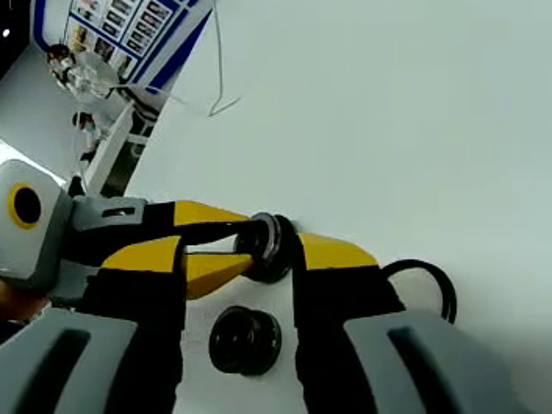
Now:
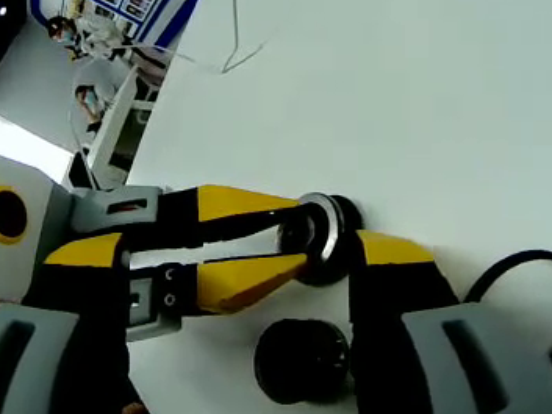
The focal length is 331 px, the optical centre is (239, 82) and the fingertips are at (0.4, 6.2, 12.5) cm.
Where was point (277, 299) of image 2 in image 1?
[229, 290]
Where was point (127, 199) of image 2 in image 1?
[119, 206]
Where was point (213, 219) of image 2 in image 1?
[184, 225]
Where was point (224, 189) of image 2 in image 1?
[195, 204]
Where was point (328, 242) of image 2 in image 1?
[267, 247]
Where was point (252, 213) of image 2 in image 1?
[214, 222]
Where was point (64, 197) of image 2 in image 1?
[68, 201]
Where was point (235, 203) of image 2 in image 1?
[202, 215]
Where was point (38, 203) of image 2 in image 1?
[49, 202]
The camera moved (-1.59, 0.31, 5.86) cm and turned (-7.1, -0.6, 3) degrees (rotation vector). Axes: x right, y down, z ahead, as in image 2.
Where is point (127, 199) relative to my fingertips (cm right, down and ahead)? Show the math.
In image 1: (119, 206)
Lens distortion: too large to triangulate
Depth by eye ≈ 16.4 cm
Right of the camera ≈ -6.1 cm
Down from the camera ≈ 6.4 cm
Offset = (right, down, depth) − fingertips = (-6.1, 6.4, 16.4) − (0.4, 6.2, 12.5) = (-6.5, 0.2, 3.9) cm
Would the fingertips close on that exact spot? no
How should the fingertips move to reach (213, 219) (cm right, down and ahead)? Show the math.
In image 1: (184, 225)
Lens distortion: too large to triangulate
Depth by eye ≈ 14.2 cm
Right of the camera ≈ -1.2 cm
Down from the camera ≈ 6.3 cm
Offset = (right, down, depth) − fingertips = (-1.2, 6.3, 14.2) − (0.4, 6.2, 12.5) = (-1.6, 0.1, 1.7) cm
Would the fingertips close on that exact spot? no
